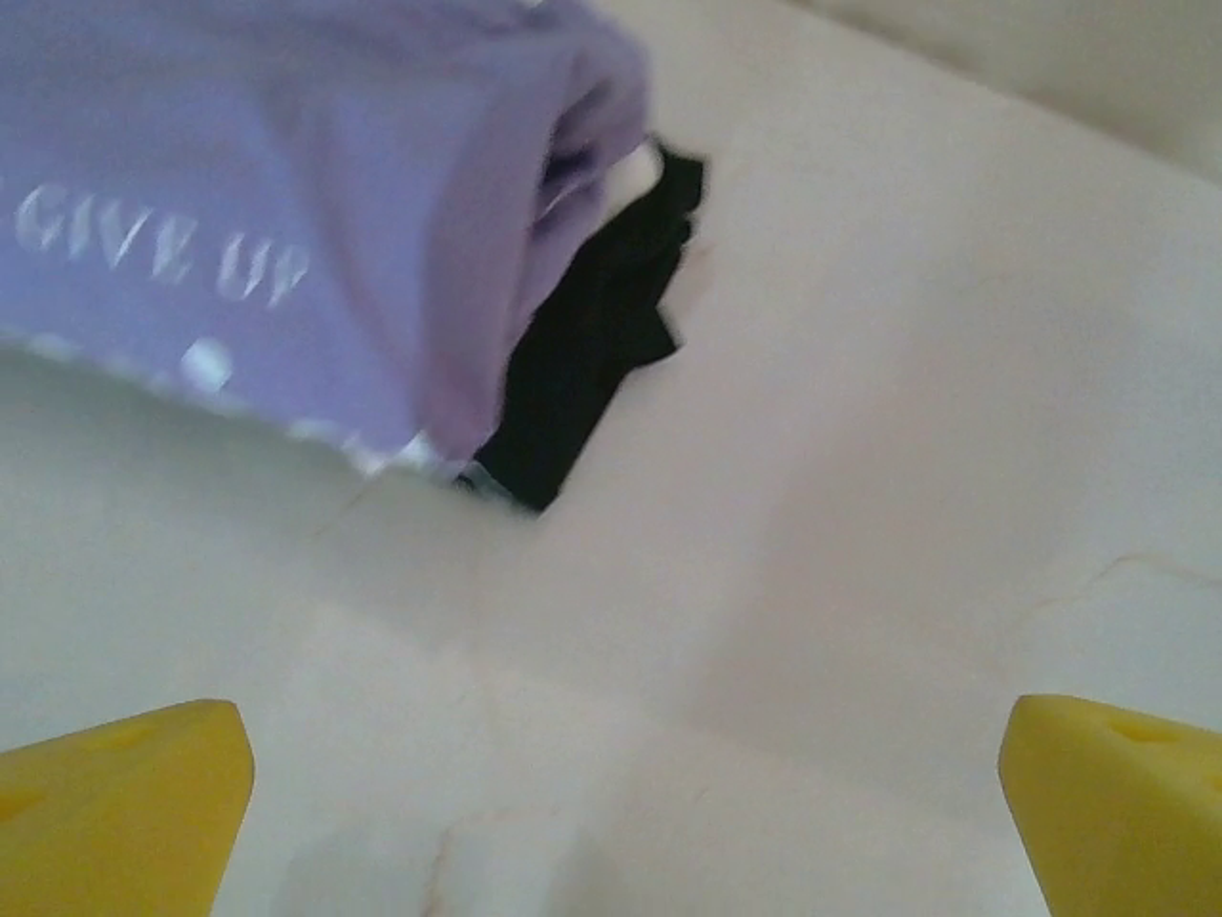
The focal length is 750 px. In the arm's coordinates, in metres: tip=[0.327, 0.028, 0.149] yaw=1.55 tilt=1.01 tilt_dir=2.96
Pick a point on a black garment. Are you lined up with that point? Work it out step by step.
Black garment: at (600, 329)
Spot straight below the gripper: (505, 830)
Error right in the picture ≈ 0.017 m
Error up in the picture ≈ 0.148 m
Picture right, in the arm's axes = (cos(yaw), sin(yaw)) = (cos(1.55), sin(1.55)) = (0.021, 1.000)
Picture up, in the arm's axes = (-sin(yaw), cos(yaw)) = (-1.000, 0.021)
Move = error right × picture right + error up × picture up = 0.017 × (0.021, 1.000) + 0.148 × (-1.000, 0.021) = (-0.148, 0.020) m
Goal = tip + move = (0.327, 0.028) + (-0.148, 0.020) = (0.179, 0.048) m
Distance to move = √((-0.148)² + 0.020²) = 0.149 m
Lined up (within 0.02 m)? 0.149 ≥ 0.02, so no
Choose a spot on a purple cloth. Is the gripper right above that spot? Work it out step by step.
Purple cloth: at (298, 211)
Spot straight below the gripper: (505, 830)
Error right in the picture ≈ -0.062 m
Error up in the picture ≈ 0.107 m
Picture right, in the arm's axes = (cos(yaw), sin(yaw)) = (cos(1.55), sin(1.55)) = (0.021, 1.000)
Picture up, in the arm's axes = (-sin(yaw), cos(yaw)) = (-1.000, 0.021)
Move = error right × picture right + error up × picture up = -0.062 × (0.021, 1.000) + 0.107 × (-1.000, 0.021) = (-0.108, -0.060) m
Goal = tip + move = (0.327, 0.028) + (-0.108, -0.060) = (0.219, -0.032) m
Distance to move = √((-0.108)² + (-0.060)²) = 0.124 m
Lined up (within 0.02 m)? 0.124 ≥ 0.02, so no
